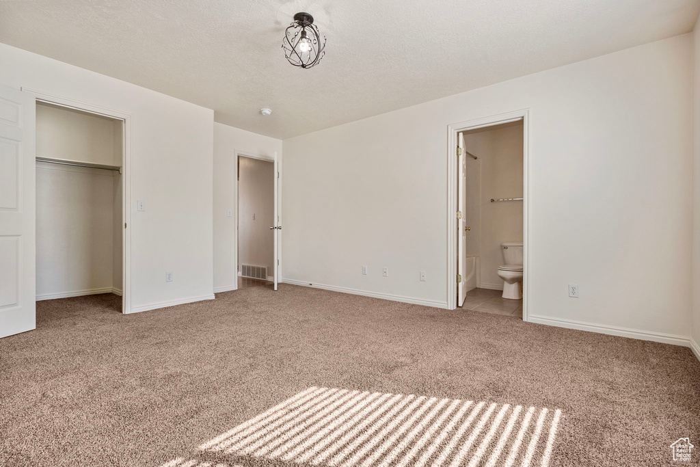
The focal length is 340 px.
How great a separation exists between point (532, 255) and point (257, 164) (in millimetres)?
4622

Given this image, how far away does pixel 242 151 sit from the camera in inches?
196

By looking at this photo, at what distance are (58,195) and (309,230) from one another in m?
3.21

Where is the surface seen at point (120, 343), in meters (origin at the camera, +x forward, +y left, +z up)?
(2.56, 1.74, -0.83)

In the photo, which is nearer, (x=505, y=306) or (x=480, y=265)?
(x=505, y=306)

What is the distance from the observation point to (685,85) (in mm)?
2539

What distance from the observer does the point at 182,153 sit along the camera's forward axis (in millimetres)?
3898

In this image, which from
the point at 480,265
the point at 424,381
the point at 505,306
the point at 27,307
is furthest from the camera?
the point at 480,265

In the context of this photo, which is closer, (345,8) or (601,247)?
(345,8)

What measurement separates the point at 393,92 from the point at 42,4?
2.86 metres

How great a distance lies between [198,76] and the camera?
3.27 m

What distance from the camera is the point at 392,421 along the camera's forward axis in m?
1.52

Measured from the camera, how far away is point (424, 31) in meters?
2.51

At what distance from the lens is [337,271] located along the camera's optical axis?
15.7ft

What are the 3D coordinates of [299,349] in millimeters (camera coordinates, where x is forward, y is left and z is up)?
(2453, 364, -842)

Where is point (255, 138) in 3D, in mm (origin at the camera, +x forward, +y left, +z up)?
(5137, 1436, 1441)

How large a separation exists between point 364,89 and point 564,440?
328 centimetres

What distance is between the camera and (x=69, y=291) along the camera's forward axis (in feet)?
14.4

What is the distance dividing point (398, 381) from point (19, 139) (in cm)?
346

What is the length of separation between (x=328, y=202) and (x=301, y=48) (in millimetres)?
2626

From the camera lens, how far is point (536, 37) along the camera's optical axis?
2.58 metres

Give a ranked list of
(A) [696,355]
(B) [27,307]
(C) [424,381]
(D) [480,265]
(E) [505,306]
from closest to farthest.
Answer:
(C) [424,381] → (A) [696,355] → (B) [27,307] → (E) [505,306] → (D) [480,265]
